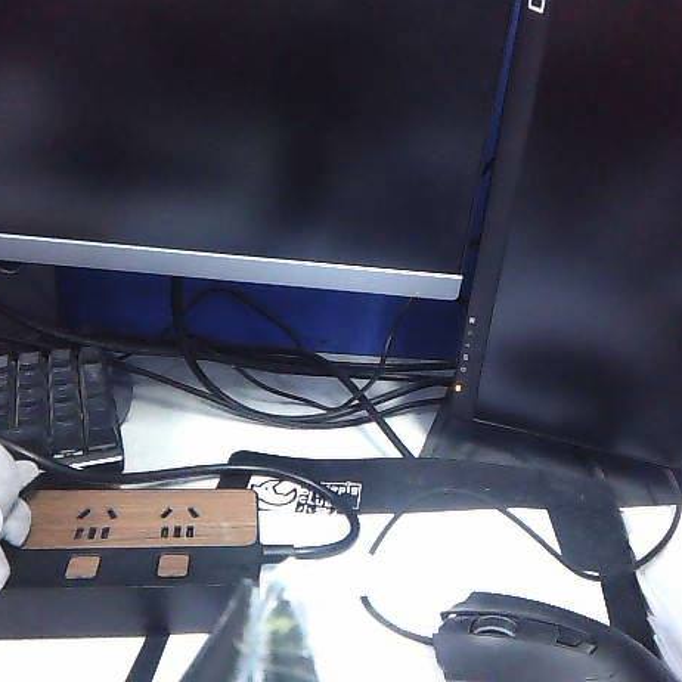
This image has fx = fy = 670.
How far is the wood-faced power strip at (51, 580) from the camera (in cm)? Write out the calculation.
True size ≈ 7.7 cm
Edge pixels: (50, 489), (53, 636)
Size in the image = √((53 - 50)² + (636 - 489)²) = 147 px
Distance = focal length · true size / size in the image = 670 · 7.7 / 147 = 35.1 cm
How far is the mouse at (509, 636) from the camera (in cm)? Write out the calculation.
True size ≈ 9.0 cm
Edge pixels: (433, 636), (631, 636)
Size in the image = 631 - 433 = 198 px
Distance = focal length · true size / size in the image = 670 · 9.0 / 198 = 30.5 cm
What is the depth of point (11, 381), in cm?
43.1
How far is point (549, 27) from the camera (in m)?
0.345
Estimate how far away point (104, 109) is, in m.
0.363
